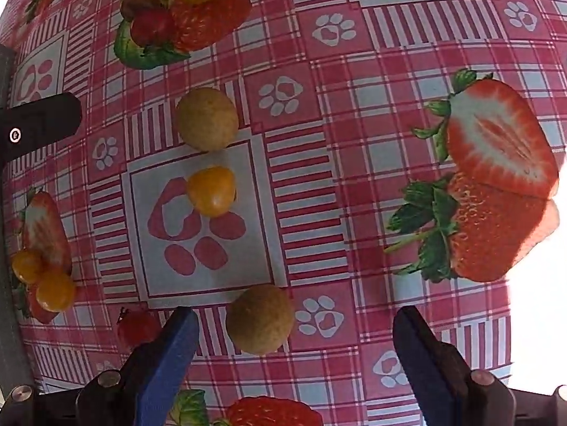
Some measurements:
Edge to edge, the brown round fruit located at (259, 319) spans 2.7 centimetres.
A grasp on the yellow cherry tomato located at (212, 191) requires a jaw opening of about 2.0 centimetres.
